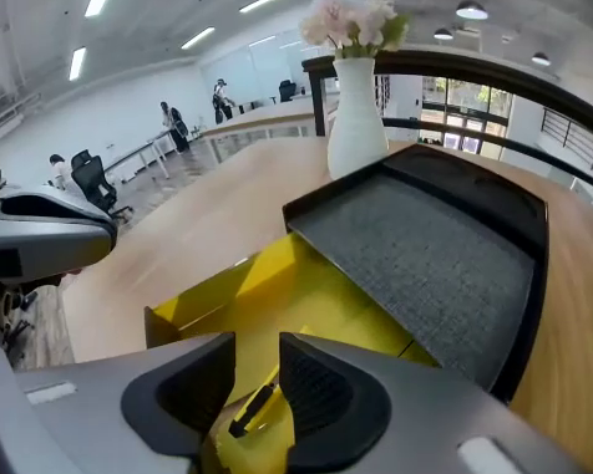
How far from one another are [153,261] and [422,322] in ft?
1.129

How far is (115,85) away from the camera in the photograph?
2542 mm

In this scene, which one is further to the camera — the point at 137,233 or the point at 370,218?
the point at 137,233

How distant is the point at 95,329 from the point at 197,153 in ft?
15.447

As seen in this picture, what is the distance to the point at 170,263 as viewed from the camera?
0.807 feet

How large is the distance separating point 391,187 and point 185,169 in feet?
12.718

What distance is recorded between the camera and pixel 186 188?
1.477 feet

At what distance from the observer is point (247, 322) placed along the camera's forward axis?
16.5 centimetres

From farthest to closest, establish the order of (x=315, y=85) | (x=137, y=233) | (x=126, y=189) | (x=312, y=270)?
(x=126, y=189), (x=315, y=85), (x=137, y=233), (x=312, y=270)

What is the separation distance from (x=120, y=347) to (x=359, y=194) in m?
0.334

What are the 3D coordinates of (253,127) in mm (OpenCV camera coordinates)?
(-265, -741, 1138)

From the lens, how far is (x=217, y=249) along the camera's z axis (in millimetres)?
258

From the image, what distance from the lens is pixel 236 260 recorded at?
9.36 inches

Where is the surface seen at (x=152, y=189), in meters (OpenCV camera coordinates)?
(-2.532, -0.875, 2.694)

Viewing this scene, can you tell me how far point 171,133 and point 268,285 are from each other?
209.33 inches

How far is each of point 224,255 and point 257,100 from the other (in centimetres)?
587.1

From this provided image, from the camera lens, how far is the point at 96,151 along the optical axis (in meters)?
2.766

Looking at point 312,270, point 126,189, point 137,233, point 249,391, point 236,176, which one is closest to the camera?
point 249,391

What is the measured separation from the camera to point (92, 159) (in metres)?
1.405

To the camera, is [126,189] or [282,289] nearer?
[282,289]

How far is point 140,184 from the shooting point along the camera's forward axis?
10.255 ft

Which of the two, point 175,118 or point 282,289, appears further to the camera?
point 175,118

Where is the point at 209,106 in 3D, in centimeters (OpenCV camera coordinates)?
(-263.0, -431.5, 495.7)
